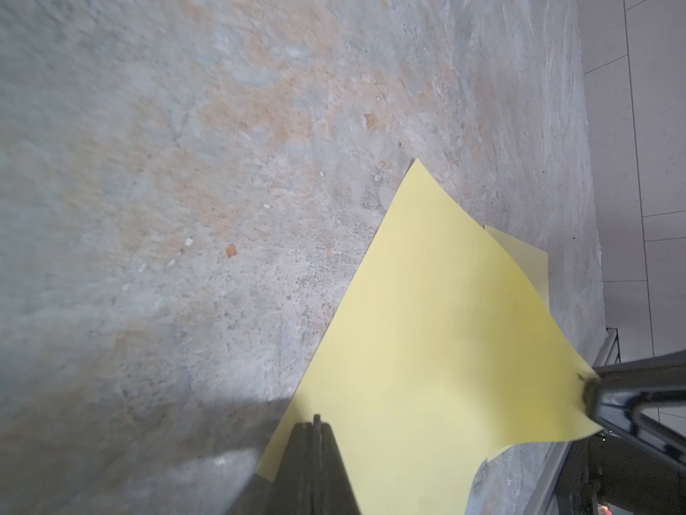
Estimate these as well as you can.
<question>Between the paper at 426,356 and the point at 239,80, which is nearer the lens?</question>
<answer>point at 239,80</answer>
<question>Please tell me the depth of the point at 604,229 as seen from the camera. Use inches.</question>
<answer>21.7</answer>
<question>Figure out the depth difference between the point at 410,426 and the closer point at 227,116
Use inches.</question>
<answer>1.8</answer>
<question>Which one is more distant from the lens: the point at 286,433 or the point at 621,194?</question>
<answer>point at 621,194</answer>
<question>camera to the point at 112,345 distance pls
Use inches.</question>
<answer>2.3</answer>
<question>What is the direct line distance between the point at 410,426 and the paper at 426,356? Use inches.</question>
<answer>1.1</answer>
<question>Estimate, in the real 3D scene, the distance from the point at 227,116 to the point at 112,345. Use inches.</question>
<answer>2.4</answer>
